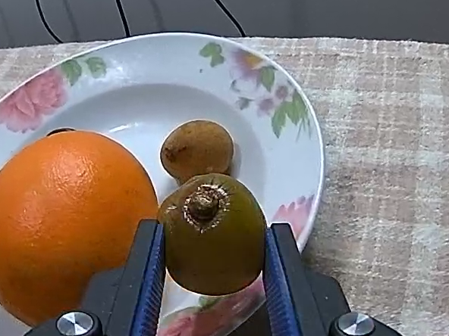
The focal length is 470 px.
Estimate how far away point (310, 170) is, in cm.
16.4
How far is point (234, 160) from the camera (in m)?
0.202
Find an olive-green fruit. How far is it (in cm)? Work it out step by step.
Location: (199, 147)
Edges: (161, 158), (232, 141)
Span in pixels = √((232 - 161)² + (158 - 141)²) = 73 px
Actual span ≈ 3.1 cm
Depth = focal length · actual span / span in pixels = 470 · 3.1 / 73 = 20.0 cm
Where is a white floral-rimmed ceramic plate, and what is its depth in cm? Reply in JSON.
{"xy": [136, 88], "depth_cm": 24.3}
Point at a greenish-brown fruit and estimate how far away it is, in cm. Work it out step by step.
Location: (211, 219)
Edges: (206, 174), (223, 295)
Span in pixels = √((223 - 206)² + (295 - 174)²) = 122 px
Actual span ≈ 3.2 cm
Depth = focal length · actual span / span in pixels = 470 · 3.2 / 122 = 12.3 cm
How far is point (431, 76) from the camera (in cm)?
23.1
